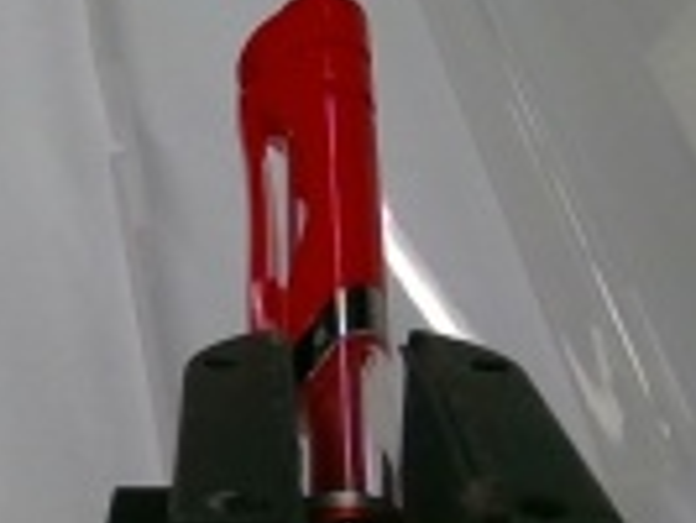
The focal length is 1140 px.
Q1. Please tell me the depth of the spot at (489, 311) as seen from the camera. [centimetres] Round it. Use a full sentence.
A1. Relative to the camera, the spot at (489, 311) sits at a depth of 20cm.

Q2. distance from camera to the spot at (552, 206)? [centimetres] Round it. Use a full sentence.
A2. The photo places the spot at (552, 206) at a depth of 21cm.

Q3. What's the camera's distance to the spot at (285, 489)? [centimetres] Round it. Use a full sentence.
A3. From the lens, the spot at (285, 489) is about 7cm away.

